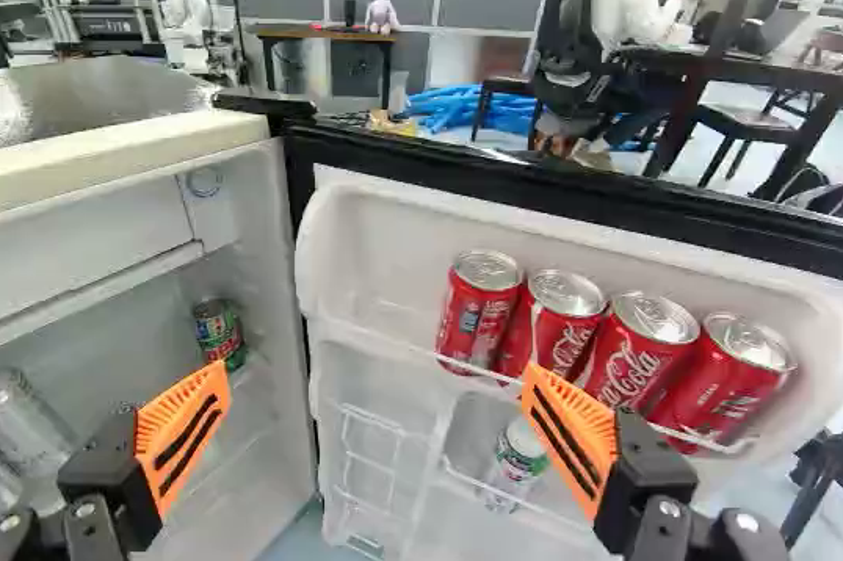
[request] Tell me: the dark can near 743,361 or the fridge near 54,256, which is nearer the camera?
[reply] the dark can
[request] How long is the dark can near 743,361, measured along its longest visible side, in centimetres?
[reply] 8.7 centimetres
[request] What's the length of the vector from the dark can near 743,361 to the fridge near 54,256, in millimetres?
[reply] 522 millimetres
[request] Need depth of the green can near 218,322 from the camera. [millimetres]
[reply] 527 millimetres
